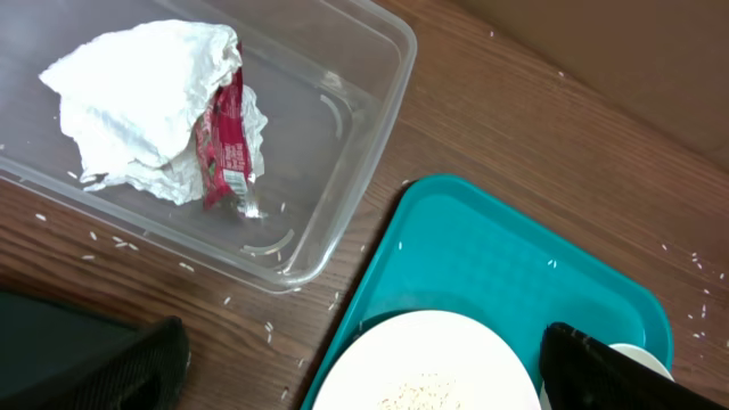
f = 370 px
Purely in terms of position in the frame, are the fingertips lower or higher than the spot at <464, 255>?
Lower
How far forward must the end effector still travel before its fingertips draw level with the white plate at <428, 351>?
About 13.9 cm
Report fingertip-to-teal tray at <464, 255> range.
About 25.0 cm
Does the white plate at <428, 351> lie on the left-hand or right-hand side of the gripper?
Right
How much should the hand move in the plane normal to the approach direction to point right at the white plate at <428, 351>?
5.0 cm to the right, 15.7 cm down
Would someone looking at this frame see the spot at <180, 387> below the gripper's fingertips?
Yes
